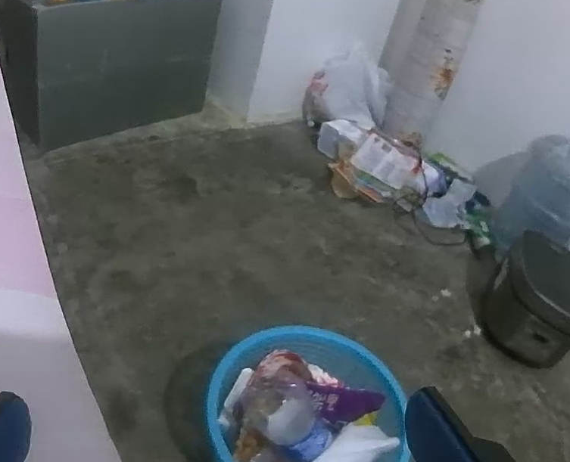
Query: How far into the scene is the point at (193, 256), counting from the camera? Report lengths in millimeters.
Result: 999 mm.
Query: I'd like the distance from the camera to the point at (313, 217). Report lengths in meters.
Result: 1.228 m.
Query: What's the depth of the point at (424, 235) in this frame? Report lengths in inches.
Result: 51.8 in.
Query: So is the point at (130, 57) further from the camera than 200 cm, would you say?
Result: No.
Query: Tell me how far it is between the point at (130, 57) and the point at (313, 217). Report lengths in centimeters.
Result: 67.7 cm.
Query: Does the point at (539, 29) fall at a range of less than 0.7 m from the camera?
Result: No.
